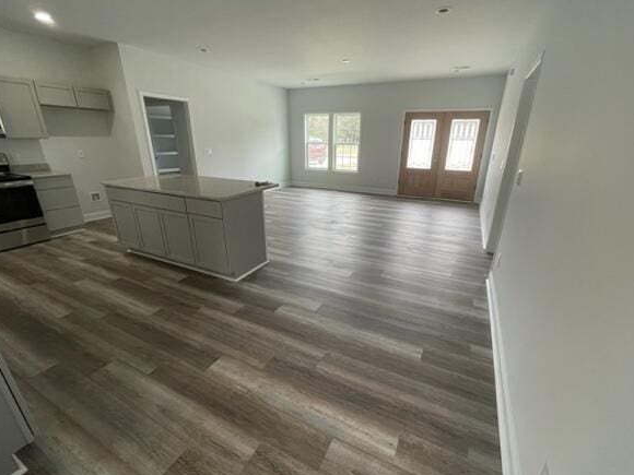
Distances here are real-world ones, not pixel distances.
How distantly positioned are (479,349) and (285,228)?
11.1ft

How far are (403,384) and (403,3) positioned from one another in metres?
3.57

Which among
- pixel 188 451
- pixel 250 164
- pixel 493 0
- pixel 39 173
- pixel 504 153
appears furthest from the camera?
pixel 250 164

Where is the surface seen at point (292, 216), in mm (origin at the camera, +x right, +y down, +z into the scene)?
(-465, -414, 5458)

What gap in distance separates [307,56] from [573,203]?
488 cm

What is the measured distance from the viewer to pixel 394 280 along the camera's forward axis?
3.07m

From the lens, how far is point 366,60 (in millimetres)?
4881

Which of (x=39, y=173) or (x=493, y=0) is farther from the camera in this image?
(x=39, y=173)

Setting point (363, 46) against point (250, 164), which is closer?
point (363, 46)

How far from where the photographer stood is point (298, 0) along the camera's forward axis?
2861 mm

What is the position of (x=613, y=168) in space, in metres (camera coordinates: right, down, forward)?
(0.95, -0.22, 0.84)

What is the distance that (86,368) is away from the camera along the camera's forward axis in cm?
196

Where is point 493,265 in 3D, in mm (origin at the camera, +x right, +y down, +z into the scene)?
(1874, 299, 2826)

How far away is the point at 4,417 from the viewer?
1.33 m

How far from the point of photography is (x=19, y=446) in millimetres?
1391

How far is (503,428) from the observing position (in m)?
1.45

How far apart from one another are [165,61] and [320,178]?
4.64m

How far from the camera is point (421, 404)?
1654mm

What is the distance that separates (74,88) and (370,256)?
208 inches

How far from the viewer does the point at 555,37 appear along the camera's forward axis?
1894 millimetres

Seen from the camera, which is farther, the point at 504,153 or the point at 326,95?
the point at 326,95

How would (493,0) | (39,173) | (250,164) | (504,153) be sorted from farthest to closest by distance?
(250,164) → (39,173) → (504,153) → (493,0)

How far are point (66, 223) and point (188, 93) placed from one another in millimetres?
3139
